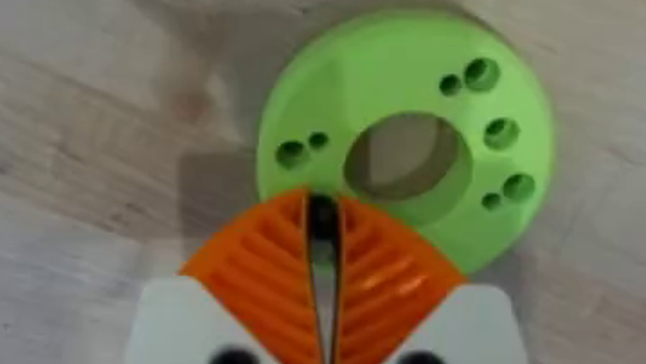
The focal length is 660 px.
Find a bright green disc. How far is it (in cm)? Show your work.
Pixel: (407, 60)
Edges: (280, 77), (549, 176)
Size in pixels = √((549 - 280)² + (176 - 77)²) = 287 px
Real size ≈ 8.7 cm
Depth = focal length × real size / size in pixels = 660 × 8.7 / 287 = 20.0 cm
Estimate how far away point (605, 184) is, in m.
0.228
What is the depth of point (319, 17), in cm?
19.6
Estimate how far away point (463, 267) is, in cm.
21.9
